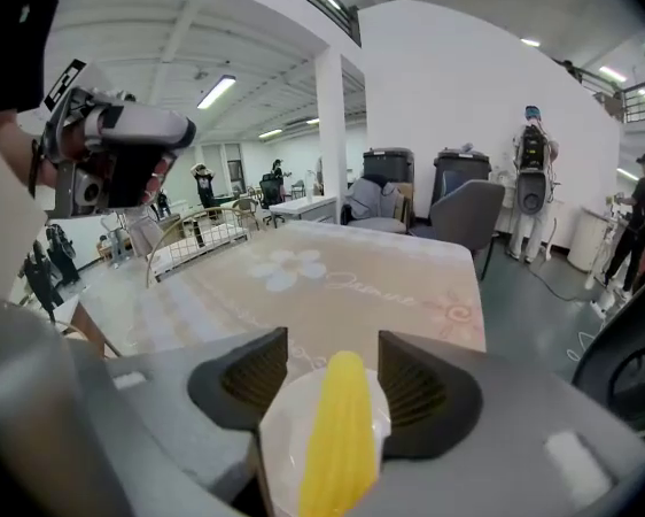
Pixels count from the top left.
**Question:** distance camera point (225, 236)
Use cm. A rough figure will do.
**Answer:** 116 centimeters

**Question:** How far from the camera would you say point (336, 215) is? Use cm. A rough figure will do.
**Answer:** 221 centimeters

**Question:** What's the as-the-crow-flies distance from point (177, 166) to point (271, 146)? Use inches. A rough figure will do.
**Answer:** 123 inches

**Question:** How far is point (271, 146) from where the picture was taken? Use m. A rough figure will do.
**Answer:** 4.91 meters

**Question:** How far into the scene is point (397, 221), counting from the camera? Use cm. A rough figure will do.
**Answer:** 129 centimeters

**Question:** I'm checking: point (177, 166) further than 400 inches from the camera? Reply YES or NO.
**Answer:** NO

